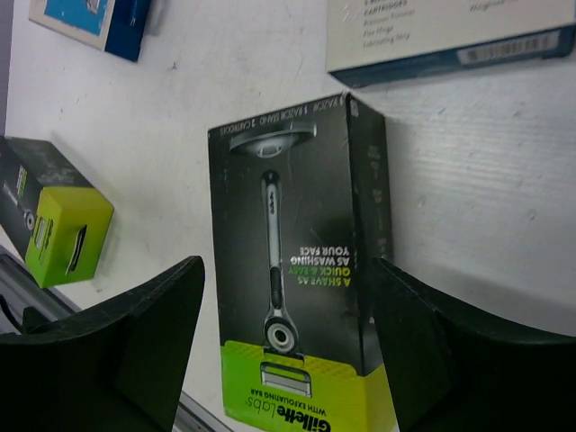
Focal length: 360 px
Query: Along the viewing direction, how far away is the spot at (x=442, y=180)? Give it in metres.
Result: Roughly 0.197 metres.
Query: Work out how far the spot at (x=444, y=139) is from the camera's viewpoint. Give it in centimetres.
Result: That's 19.6 centimetres.
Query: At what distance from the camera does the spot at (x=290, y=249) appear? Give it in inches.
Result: Looks like 7.4 inches.
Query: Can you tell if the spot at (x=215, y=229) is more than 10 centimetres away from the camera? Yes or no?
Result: Yes.
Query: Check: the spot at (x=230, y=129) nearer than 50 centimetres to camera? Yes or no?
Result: Yes.
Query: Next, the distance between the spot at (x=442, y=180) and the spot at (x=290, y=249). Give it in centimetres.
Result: Just about 9.3 centimetres.
